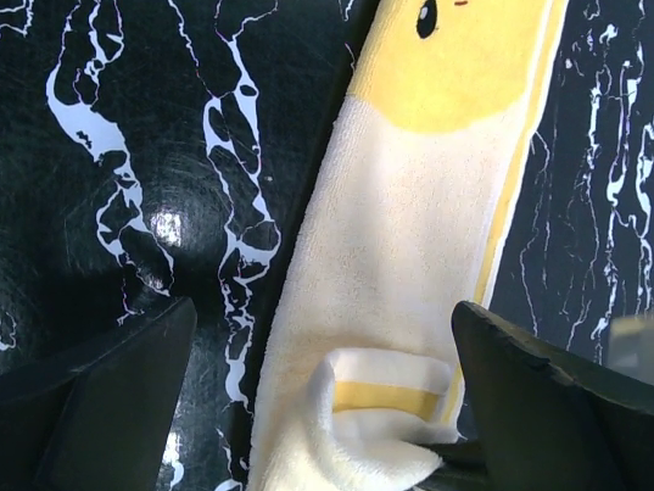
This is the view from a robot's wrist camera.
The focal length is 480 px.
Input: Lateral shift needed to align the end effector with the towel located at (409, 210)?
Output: Right by 1.6 inches
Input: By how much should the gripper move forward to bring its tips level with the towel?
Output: 3.5 inches
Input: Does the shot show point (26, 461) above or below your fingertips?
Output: Below
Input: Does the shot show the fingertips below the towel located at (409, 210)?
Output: Yes
